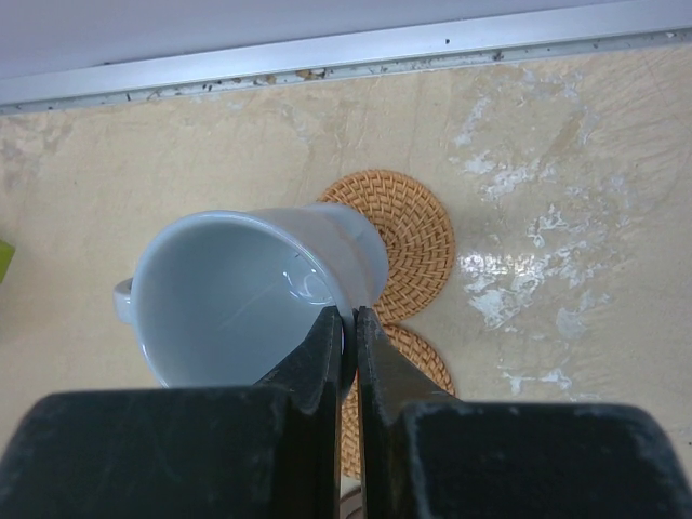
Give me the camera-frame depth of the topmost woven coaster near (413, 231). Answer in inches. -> 10.8 inches
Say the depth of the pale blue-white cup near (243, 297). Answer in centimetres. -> 18.2 centimetres
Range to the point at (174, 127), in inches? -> 12.0 inches
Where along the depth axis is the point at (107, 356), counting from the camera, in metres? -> 0.322 metres
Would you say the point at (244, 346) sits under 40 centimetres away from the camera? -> yep
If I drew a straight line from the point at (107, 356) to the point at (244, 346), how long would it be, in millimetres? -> 205 millimetres
